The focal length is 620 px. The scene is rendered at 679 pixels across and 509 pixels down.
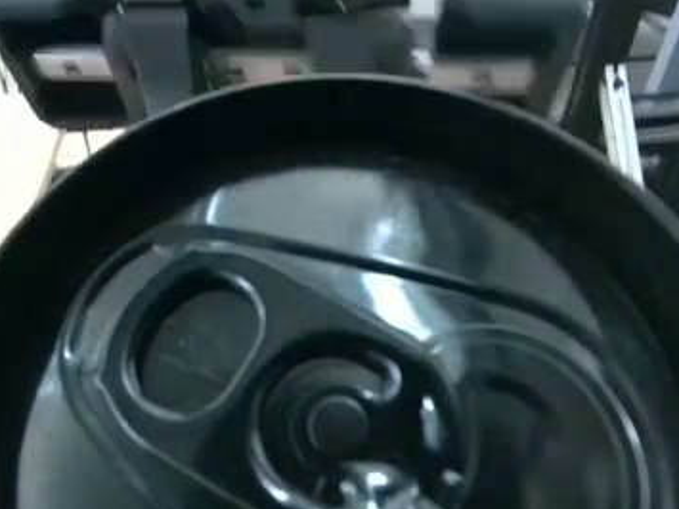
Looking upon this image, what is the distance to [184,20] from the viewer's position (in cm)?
18.6

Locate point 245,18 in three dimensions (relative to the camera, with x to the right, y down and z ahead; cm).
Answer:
(-3.0, -7.4, 19.5)

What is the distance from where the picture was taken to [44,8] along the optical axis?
0.186 meters

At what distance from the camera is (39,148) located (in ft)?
1.489

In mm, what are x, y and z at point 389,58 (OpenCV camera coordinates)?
(13, -54, 178)

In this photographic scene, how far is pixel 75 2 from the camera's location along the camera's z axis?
18.7 centimetres

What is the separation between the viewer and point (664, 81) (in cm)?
243.7

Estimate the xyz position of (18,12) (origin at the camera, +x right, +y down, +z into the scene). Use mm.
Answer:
(-101, -76, 184)

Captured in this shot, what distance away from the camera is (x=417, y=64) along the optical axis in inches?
7.58

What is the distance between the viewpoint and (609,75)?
26.49 inches

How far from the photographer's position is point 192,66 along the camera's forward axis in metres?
0.188

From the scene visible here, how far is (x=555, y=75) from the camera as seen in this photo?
0.651 ft
